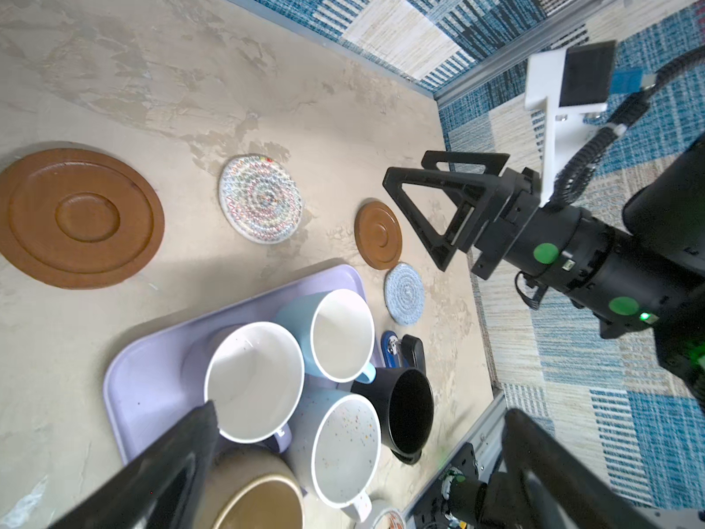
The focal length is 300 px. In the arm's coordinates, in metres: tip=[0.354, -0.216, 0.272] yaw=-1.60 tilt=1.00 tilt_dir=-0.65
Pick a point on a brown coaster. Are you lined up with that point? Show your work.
Brown coaster: at (73, 214)
Where the gripper would land, going straight down: (167, 378)
Offset right in the image: about -0.089 m
Offset up in the image: about 0.123 m
Image right, in the arm's axes = (cos(yaw), sin(yaw)) = (cos(-1.60), sin(-1.60)) = (-0.029, -1.000)
Image up, in the arm's axes = (-sin(yaw), cos(yaw)) = (1.000, -0.029)
Move = offset right * image right + offset up * image up = -0.089 * (-0.029, -1.000) + 0.123 * (1.000, -0.029) = (0.126, 0.085) m
New position = tip + move = (0.354, -0.216) + (0.126, 0.085) = (0.480, -0.131) m
Distance to move = sqrt(0.126^2 + 0.085^2) = 0.152 m
Lined up (within 0.02 m)? 0.152 >= 0.02, so no
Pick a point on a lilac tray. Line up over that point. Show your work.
Lilac tray: at (146, 401)
Where the gripper would land, going straight down: (167, 378)
Offset right in the image: about -0.012 m
Offset up in the image: about -0.017 m
Image right, in the arm's axes = (cos(yaw), sin(yaw)) = (cos(-1.60), sin(-1.60)) = (-0.029, -1.000)
Image up, in the arm's axes = (-sin(yaw), cos(yaw)) = (1.000, -0.029)
Move = offset right * image right + offset up * image up = -0.012 * (-0.029, -1.000) + (-0.017) * (1.000, -0.029) = (-0.017, 0.012) m
New position = tip + move = (0.354, -0.216) + (-0.017, 0.012) = (0.337, -0.204) m
Distance to move = sqrt((-0.017)^2 + 0.012^2) = 0.021 m
Lined up before moving (within 0.02 m)? 0.021 >= 0.02, so no
